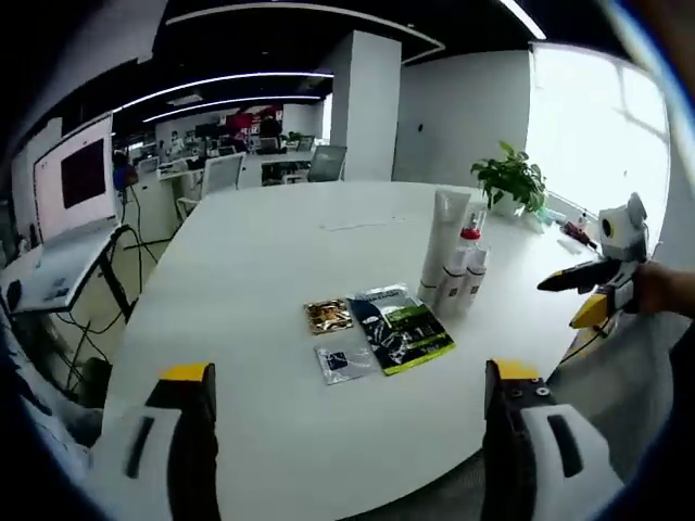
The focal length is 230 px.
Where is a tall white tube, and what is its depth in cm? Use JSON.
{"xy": [442, 239], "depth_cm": 31.3}
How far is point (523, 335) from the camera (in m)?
0.297
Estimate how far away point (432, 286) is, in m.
0.349
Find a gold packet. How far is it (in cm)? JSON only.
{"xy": [327, 316], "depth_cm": 33.3}
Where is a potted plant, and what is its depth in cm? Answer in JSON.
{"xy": [513, 179], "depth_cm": 79.6}
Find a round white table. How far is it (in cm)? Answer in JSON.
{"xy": [250, 282], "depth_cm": 39.0}
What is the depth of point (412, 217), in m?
0.744
